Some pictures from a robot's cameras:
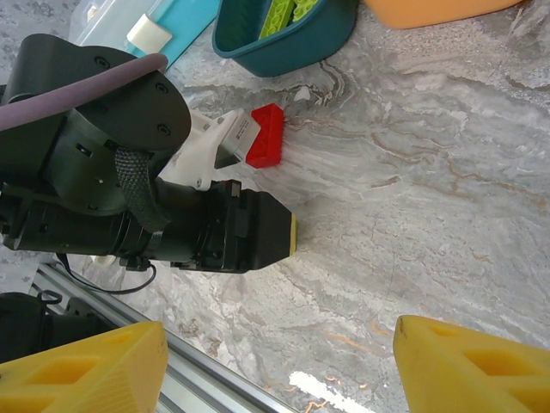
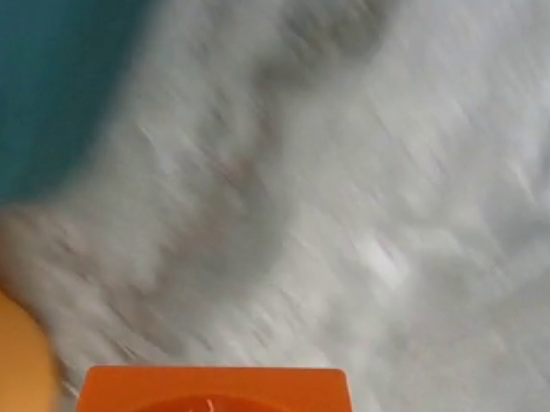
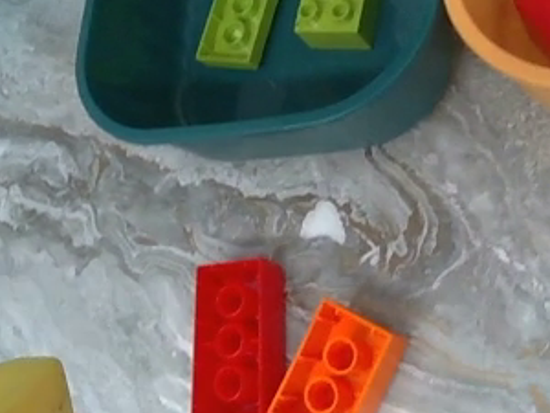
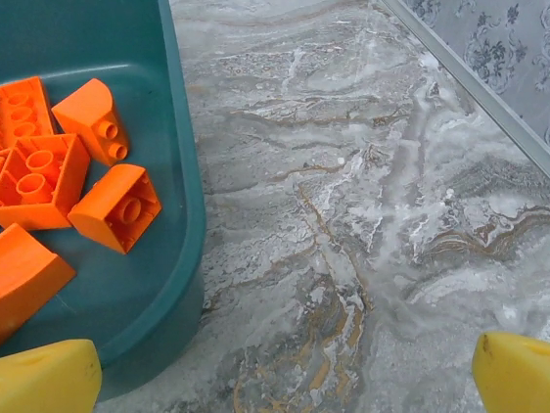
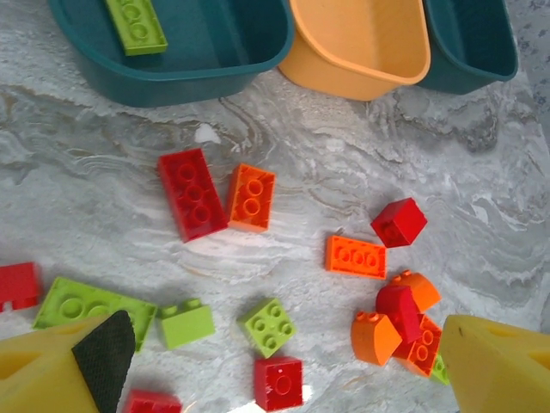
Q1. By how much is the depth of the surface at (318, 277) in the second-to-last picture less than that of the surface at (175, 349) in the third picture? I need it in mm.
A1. 151 millimeters

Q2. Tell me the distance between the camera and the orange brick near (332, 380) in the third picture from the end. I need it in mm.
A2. 270 millimeters

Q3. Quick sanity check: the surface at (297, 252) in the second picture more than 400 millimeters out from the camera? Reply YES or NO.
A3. NO

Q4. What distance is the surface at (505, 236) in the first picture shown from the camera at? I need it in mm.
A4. 216 millimeters

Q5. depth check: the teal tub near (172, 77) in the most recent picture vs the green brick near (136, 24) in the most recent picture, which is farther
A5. the green brick

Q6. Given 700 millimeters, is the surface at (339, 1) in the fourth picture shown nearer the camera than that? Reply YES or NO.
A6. YES

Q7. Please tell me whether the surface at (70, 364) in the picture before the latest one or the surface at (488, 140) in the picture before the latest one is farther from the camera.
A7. the surface at (488, 140) in the picture before the latest one

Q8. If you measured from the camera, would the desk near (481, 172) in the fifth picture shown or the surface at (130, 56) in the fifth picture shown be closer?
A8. the surface at (130, 56) in the fifth picture shown

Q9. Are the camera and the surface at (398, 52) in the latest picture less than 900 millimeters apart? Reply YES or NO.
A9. YES

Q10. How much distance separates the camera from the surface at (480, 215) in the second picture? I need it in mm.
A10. 228 millimeters

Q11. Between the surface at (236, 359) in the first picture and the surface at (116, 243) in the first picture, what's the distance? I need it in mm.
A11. 180 millimeters

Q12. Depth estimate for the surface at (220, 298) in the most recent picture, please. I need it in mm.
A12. 259 millimeters

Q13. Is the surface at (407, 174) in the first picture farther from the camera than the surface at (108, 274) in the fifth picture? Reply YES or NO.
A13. YES

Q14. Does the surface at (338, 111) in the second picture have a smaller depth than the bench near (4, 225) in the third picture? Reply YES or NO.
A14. YES

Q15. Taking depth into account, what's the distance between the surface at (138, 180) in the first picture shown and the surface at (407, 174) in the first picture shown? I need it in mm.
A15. 205 millimeters

